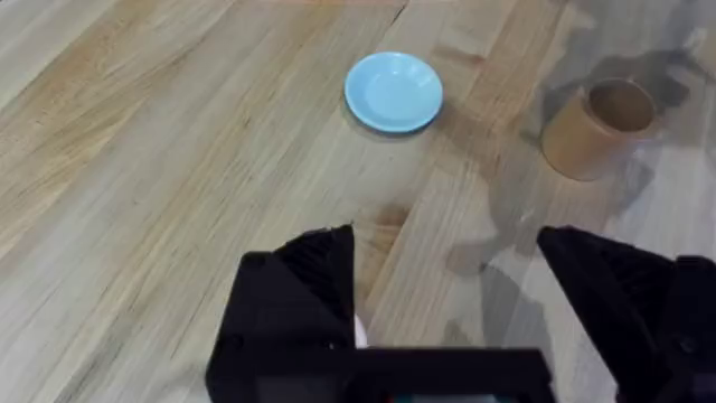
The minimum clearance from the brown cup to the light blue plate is 8.2cm.
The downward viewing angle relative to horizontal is 66°.
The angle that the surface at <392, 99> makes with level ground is 1°.
